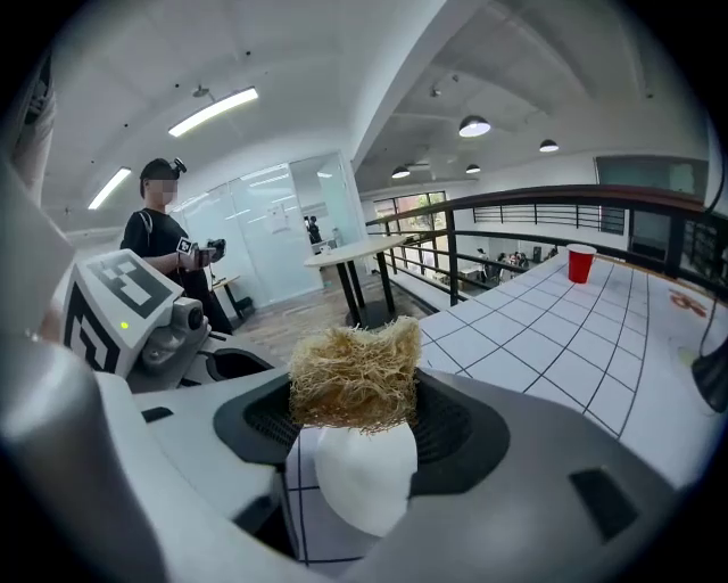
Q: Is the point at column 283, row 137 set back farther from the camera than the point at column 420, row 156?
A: no
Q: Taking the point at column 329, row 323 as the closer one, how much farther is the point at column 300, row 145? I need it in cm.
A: Roughly 45 cm.
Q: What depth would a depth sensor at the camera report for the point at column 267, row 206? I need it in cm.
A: Roughly 271 cm from the viewpoint.
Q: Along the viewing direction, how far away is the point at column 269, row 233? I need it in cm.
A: I'd estimate 285 cm.
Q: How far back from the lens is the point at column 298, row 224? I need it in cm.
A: 294 cm.
